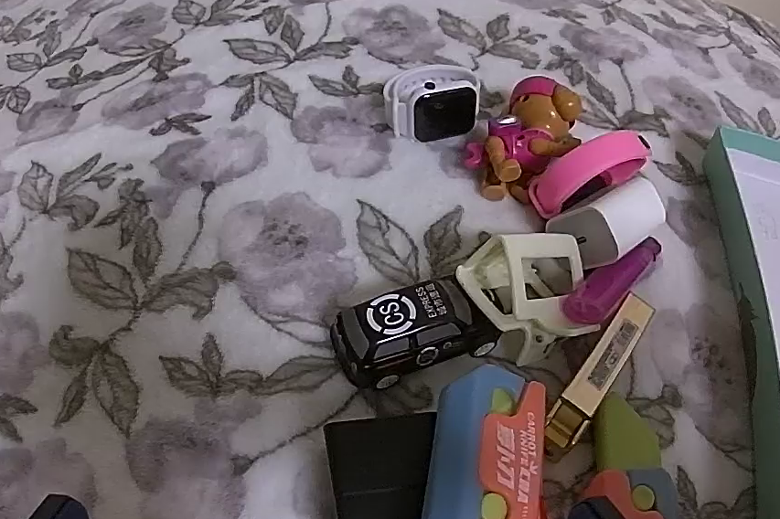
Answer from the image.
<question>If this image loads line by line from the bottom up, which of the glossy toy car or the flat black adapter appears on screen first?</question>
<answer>the flat black adapter</answer>
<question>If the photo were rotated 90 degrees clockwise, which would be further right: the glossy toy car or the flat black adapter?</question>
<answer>the glossy toy car</answer>
